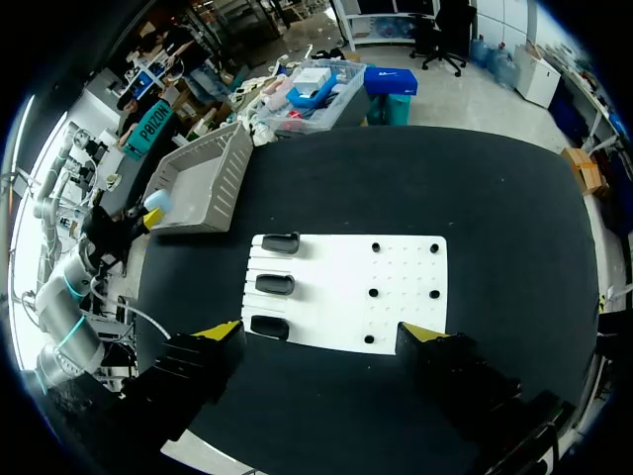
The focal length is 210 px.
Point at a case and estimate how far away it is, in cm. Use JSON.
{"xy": [156, 202], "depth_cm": 27.2}
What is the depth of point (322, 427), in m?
0.229
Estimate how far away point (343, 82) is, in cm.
55.2
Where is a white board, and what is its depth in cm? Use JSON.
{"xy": [396, 272], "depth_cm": 25.9}
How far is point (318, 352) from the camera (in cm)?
26.6
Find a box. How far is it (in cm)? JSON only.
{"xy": [203, 178], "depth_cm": 46.1}
